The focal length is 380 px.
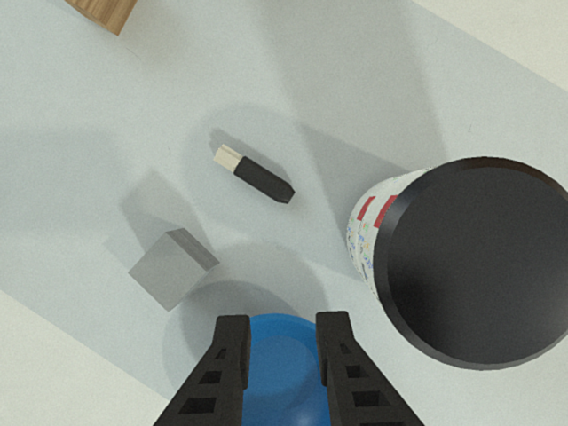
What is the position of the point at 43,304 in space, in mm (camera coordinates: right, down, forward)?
(-161, 61, 256)

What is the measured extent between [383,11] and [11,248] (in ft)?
0.932

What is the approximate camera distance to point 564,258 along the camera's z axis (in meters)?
0.126

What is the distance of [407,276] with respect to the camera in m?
0.130

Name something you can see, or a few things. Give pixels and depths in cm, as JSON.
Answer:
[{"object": "can", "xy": [468, 260], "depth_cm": 12.8}, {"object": "bowl", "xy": [284, 374], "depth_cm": 24.2}, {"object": "plug", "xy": [255, 175], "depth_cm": 23.1}, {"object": "cube", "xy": [173, 267], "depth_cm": 21.6}]

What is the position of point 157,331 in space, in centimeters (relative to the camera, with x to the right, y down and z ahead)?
(-8.3, 7.7, 25.1)

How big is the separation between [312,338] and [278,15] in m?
0.200

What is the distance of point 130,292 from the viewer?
25.1 cm

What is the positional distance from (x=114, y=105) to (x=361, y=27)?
163 millimetres

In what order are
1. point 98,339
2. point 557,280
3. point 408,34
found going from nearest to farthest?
1. point 557,280
2. point 408,34
3. point 98,339

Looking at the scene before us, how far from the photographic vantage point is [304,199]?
241 millimetres

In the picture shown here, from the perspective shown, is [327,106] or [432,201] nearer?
[432,201]

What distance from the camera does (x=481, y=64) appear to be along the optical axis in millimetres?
231

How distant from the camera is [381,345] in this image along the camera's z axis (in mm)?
241

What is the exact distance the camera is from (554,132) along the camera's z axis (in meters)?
0.229

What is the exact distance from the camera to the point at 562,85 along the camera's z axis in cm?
22.8

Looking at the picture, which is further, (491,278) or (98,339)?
(98,339)

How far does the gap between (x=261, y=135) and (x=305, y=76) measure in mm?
45
